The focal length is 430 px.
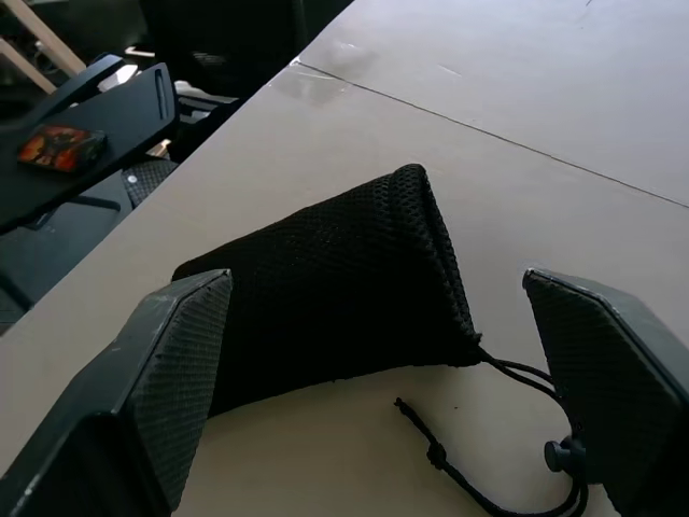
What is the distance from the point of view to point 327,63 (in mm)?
339

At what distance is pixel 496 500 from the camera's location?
0.476 feet

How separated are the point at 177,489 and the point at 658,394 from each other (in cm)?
7.5

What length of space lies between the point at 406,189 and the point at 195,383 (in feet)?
0.389

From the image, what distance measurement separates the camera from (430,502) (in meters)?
0.153

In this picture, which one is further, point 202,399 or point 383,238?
point 383,238

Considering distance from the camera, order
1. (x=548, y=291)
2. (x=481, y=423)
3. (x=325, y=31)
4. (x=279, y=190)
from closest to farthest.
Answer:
(x=548, y=291), (x=481, y=423), (x=279, y=190), (x=325, y=31)

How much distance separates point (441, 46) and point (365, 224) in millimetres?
192

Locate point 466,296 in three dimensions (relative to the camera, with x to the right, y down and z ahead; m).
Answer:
(0.053, 0.016, 0.186)

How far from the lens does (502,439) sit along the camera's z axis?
154 mm

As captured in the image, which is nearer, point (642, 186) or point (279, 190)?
point (642, 186)

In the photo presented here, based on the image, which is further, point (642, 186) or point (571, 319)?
point (642, 186)

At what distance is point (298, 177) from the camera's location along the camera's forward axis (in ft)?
0.918

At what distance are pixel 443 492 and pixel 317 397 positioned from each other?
64 millimetres

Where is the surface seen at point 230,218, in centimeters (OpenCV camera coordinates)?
(-7.7, -2.8, 28.4)

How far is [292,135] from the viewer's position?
30.7 centimetres

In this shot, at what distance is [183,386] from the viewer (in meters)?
0.073

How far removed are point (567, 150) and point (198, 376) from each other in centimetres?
20.8

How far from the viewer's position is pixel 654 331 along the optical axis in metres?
0.067

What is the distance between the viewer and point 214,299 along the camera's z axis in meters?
0.093

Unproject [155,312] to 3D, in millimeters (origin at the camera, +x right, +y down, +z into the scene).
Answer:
(-33, 9, 73)

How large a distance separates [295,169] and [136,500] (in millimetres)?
244

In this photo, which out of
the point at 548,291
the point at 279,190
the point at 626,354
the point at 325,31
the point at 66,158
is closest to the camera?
the point at 626,354
